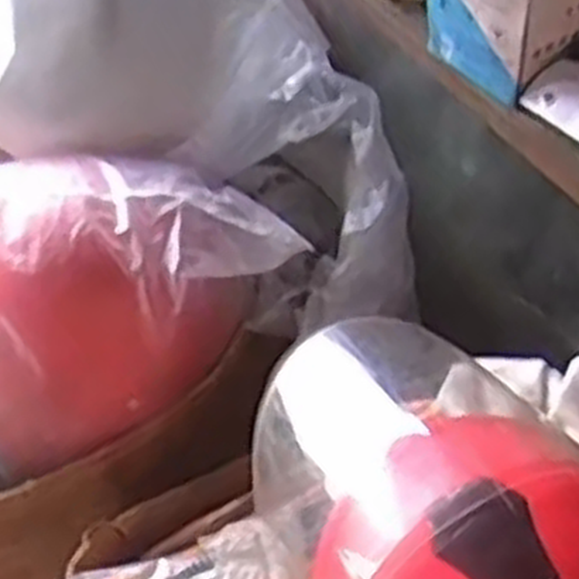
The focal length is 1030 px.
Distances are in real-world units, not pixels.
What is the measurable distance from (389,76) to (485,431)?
0.40 metres

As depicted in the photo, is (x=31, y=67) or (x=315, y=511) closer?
(x=315, y=511)

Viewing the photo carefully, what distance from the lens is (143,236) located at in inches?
31.02

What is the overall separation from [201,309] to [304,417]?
18.6 cm

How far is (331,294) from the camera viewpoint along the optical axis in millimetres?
916

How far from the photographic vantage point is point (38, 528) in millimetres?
849

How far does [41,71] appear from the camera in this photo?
84.6cm

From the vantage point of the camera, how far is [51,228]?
77.8 cm

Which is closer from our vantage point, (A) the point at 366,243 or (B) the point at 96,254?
(B) the point at 96,254

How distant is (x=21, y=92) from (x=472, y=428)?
452 mm

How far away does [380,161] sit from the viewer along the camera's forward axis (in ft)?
2.81

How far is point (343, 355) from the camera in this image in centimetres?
71.2

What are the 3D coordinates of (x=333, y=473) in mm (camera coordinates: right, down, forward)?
(29, 121, 681)

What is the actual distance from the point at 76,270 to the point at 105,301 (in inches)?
1.23

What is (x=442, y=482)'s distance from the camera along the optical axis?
1.968ft

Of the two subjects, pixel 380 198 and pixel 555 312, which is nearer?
pixel 555 312

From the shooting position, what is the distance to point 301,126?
2.787 ft

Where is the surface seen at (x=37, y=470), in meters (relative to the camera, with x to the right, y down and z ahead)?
(-0.207, 0.149, 0.858)

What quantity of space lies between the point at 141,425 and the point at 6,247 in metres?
0.17

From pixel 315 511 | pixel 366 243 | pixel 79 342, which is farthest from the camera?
pixel 366 243

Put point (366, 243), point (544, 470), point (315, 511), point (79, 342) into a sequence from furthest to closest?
point (366, 243)
point (79, 342)
point (315, 511)
point (544, 470)

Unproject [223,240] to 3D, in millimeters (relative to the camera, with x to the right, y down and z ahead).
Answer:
(-52, -39, 819)

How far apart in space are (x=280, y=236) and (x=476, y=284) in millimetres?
196
